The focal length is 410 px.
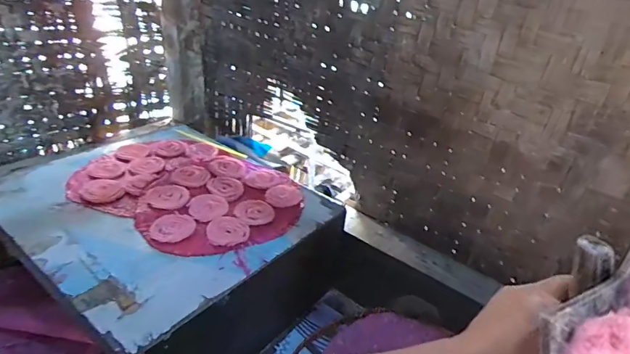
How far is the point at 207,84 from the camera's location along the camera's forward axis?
1370mm

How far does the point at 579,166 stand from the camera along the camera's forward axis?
76.9 cm

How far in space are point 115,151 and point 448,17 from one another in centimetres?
83.5

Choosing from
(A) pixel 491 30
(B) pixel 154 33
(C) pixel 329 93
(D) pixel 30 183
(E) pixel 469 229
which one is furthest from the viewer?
(B) pixel 154 33

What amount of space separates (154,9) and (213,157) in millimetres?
577

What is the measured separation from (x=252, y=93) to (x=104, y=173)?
536 mm

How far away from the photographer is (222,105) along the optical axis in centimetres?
139.6

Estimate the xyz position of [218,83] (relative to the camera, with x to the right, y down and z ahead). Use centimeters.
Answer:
(-32.0, -31.3, 136.3)

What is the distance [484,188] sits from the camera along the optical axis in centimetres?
90.8

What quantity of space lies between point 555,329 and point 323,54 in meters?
0.942

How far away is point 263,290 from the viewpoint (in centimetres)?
82.2

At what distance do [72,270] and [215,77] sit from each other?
0.854 meters

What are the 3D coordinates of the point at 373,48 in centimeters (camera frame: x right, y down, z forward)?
(13.6, -30.1, 95.6)

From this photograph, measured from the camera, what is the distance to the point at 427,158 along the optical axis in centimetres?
97.1

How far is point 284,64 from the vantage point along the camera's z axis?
1.189 m

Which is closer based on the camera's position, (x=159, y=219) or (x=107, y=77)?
(x=159, y=219)

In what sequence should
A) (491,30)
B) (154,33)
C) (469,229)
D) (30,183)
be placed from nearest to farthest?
(491,30) → (30,183) → (469,229) → (154,33)

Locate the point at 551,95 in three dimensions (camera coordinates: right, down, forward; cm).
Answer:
(43.4, -15.0, 75.0)

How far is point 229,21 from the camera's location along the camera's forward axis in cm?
121.4

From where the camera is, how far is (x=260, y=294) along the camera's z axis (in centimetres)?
82.0

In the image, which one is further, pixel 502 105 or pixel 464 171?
pixel 464 171

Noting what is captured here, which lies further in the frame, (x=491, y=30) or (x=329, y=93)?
(x=329, y=93)

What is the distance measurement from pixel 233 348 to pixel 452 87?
2.294 feet
